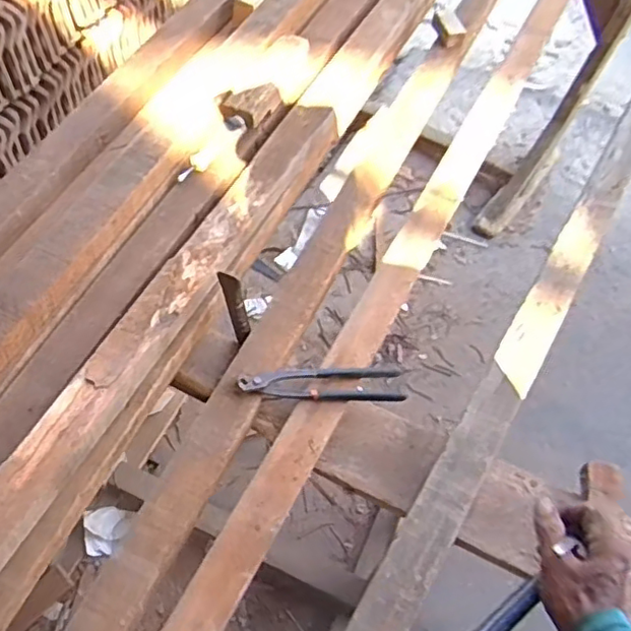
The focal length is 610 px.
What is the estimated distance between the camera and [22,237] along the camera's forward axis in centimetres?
81.4

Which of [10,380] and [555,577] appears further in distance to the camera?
[10,380]

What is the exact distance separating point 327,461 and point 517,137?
6.806 ft

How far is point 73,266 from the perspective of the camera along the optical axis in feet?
2.485

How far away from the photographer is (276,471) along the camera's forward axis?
0.744m

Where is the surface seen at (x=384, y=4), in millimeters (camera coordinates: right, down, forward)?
(107, -559, 1292)

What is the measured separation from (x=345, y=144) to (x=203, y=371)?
172.0cm

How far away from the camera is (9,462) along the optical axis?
23.36 inches

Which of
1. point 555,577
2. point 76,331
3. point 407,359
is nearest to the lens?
point 555,577

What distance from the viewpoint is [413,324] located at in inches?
77.22

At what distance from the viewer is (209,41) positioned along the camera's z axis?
1119 mm

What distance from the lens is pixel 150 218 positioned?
2.897 ft

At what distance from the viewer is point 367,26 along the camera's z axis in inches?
49.03

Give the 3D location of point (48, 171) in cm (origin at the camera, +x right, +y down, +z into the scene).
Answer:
(-38.0, -20.2, 85.3)

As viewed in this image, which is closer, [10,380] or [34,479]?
[34,479]

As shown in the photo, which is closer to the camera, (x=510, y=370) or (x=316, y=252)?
(x=510, y=370)

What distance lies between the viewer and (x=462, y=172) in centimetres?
122.1

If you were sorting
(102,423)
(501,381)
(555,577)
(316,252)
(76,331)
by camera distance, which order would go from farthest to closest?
(316,252), (501,381), (76,331), (102,423), (555,577)

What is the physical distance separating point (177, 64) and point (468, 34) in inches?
23.28

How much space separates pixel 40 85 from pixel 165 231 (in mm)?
1182

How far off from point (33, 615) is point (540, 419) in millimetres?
1410

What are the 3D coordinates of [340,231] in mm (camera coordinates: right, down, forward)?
(30, -125, 1023)

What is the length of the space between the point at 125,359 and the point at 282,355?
0.733 ft
